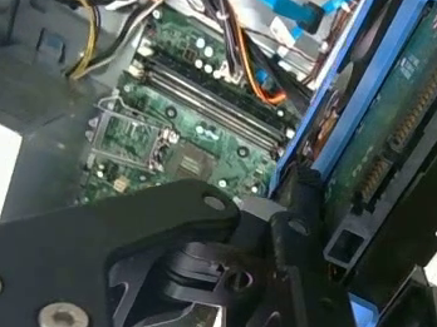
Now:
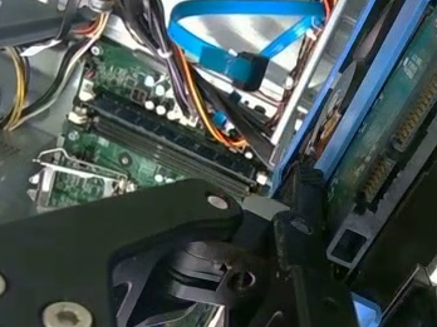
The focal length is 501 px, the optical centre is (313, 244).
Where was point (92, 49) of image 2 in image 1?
[153, 12]
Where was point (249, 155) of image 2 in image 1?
[280, 113]
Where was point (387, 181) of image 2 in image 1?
moved
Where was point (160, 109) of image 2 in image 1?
[207, 68]
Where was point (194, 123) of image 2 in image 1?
[237, 81]
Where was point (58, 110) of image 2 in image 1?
[116, 66]
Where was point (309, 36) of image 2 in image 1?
[344, 9]
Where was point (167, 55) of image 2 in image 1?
[224, 17]
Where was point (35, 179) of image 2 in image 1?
[94, 122]
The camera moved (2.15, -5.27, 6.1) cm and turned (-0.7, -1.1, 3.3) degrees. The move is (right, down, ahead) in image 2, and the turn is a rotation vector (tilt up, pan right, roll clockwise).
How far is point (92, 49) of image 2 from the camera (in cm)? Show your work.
Match in image 1: (153, 12)
Lens distortion: small
With the camera's turn undone = (153, 12) rotated by (0.7, 1.1, -3.3) degrees = (149, 15)
Parallax in x = 149 − 92 = 57 px
Pixels from centre = 149 − 313 = -164 px
Depth = (focal length × move right − pixels from centre × move ahead) / parallax = (501 × 2.15 − (-164) × 6.1) / 57 = (1077.15 − (-1000.4)) / 57 = 2077.55 / 57 = 36.4 cm
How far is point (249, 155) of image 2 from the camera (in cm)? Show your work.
Match in image 1: (280, 113)
Lens distortion: small
With the camera's turn undone = (280, 113) rotated by (0.7, 1.1, -3.3) degrees = (282, 108)
Parallax in y = 108 − 155 = -47 px
Pixels from centre = 108 − 244 = -136 px
Depth = (focal length × move down − pixels from centre × move ahead) / parallax = (501 × (-5.27) − (-136) × 6.1) / (-47) = (-2640.27 − (-829.6)) / (-47) = -1810.67 / (-47) = 38.5 cm
